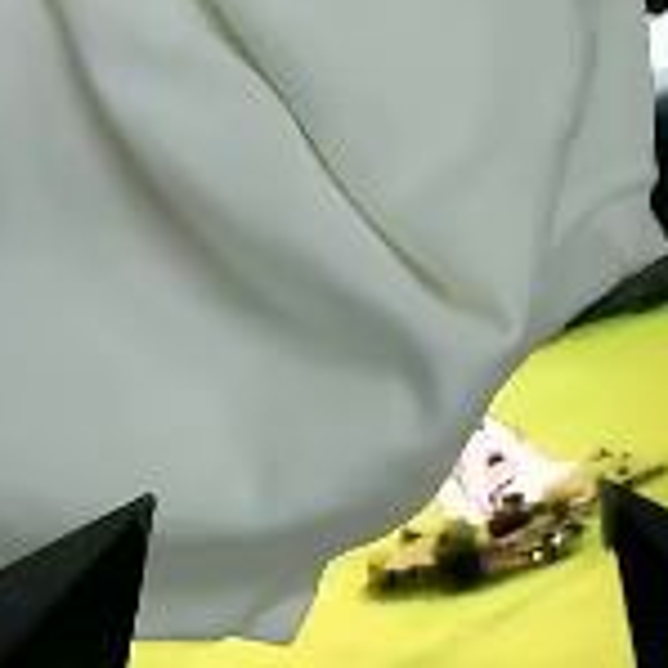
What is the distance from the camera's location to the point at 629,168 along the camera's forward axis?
303 millimetres

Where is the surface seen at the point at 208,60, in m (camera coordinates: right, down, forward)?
(-0.033, -0.072, 0.287)

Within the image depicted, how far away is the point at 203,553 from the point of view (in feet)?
0.859

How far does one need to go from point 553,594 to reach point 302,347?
0.362 ft

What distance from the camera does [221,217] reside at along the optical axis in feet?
0.909

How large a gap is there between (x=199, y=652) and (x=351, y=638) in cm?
4.5

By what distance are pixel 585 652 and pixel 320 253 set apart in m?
0.140

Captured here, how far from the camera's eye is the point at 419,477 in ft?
0.868

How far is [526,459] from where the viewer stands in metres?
0.286

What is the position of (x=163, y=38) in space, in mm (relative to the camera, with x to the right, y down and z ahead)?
(-45, -77, 285)

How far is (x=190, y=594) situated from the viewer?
270mm

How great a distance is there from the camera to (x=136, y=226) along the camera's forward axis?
28.2 centimetres

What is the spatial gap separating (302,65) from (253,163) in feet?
0.104

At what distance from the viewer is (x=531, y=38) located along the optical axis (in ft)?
0.978

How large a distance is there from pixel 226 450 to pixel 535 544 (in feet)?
0.342

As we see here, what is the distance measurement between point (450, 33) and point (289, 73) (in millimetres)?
46

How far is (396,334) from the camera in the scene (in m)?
0.272

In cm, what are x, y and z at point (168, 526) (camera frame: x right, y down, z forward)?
(-4.0, 4.7, 26.0)
